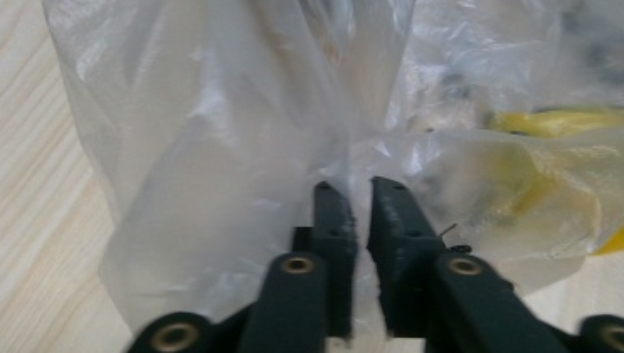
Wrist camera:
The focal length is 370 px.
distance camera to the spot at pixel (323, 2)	156 mm
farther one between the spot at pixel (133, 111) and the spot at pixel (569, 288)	the spot at pixel (133, 111)
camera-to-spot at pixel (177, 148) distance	149 mm
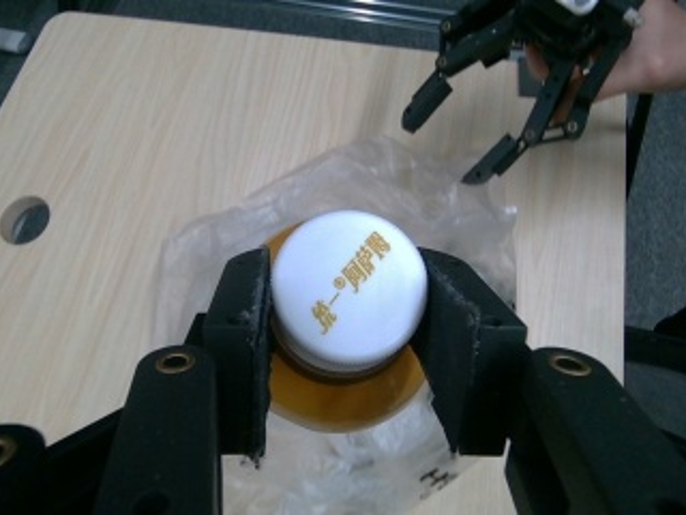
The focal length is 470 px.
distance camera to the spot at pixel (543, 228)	399 mm
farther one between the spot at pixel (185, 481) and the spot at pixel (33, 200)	the spot at pixel (33, 200)
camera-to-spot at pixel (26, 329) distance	370 mm
